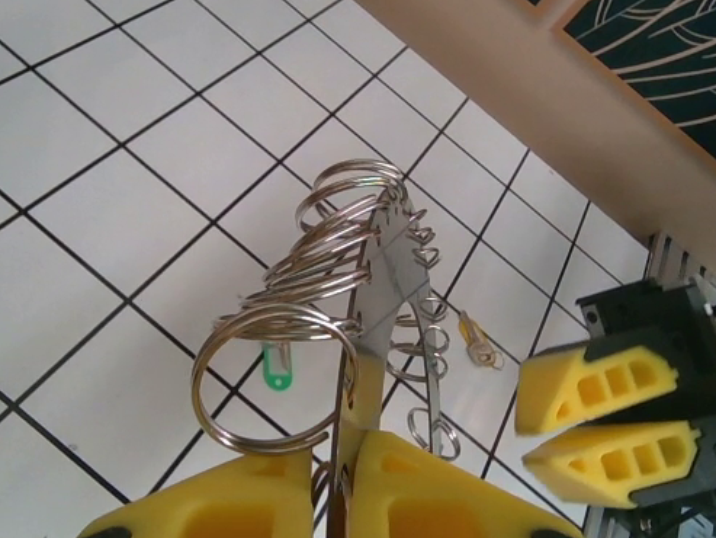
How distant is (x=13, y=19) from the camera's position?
1.535 ft

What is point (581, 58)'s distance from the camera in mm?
694

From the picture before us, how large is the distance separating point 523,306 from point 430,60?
353 millimetres

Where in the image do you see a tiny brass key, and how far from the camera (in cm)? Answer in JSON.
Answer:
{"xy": [478, 340], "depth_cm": 53.7}

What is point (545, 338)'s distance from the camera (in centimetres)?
58.3

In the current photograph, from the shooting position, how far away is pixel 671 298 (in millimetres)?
254

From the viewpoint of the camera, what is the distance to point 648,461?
0.759 feet

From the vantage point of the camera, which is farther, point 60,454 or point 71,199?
point 71,199

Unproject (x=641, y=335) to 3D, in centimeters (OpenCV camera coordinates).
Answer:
(11.5, 2.7, 24.0)

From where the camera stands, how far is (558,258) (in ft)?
2.15

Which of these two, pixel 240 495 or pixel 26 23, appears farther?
pixel 26 23

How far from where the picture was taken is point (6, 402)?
1.112 ft

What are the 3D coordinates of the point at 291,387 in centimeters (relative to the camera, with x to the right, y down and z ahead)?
(-5.1, 8.9, 43.2)

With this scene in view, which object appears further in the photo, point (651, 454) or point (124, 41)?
point (124, 41)

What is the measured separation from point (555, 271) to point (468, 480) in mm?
599

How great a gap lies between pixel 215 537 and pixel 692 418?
22.7 cm

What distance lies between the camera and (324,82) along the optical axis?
615 millimetres

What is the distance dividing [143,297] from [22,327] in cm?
8.1
